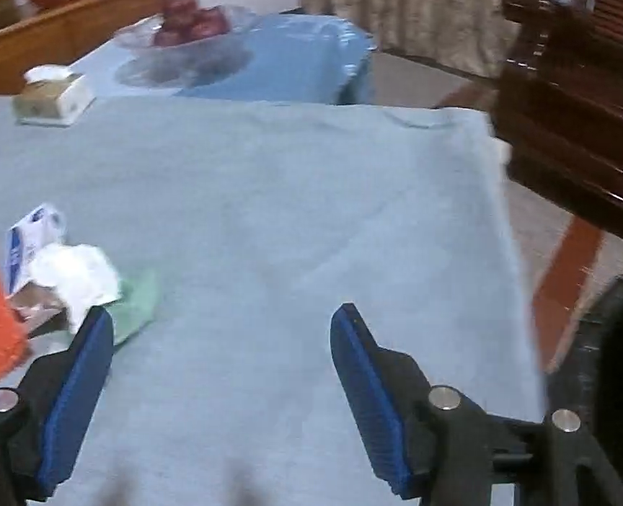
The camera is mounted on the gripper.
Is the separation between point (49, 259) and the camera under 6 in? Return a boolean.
false
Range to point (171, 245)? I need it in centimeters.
about 40.6 cm
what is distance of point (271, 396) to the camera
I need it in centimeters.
about 29.8 cm
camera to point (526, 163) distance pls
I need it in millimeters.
about 1415 mm
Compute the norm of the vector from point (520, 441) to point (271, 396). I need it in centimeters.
about 23.8 cm
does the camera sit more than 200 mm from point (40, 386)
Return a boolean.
false
